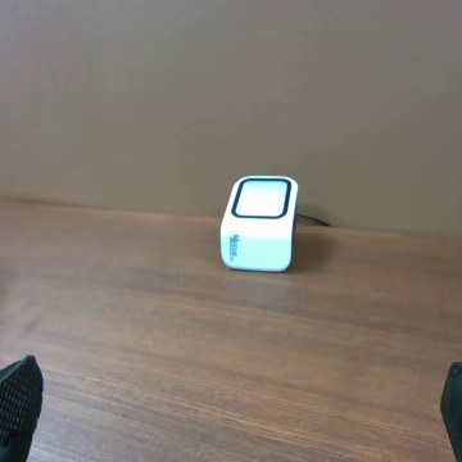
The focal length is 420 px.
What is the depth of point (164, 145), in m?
0.68
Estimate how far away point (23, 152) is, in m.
0.79
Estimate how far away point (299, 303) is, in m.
0.46
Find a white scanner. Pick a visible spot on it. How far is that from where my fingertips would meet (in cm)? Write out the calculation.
Where the fingertips would meet: at (241, 383), depth ≈ 9.5 cm
White scanner: at (262, 207), depth ≈ 53.7 cm
Ahead = object depth - fingertip depth = 53.7 - 9.5 = 44.2 cm
Right of the fingertips ≈ 2.6 cm
Down from the fingertips ≈ -6.4 cm
Distance = sqrt(ahead^2 + right^2 + down^2) = sqrt(44.2^2 + 2.6^2 + (-6.4)^2) = 44.7 cm
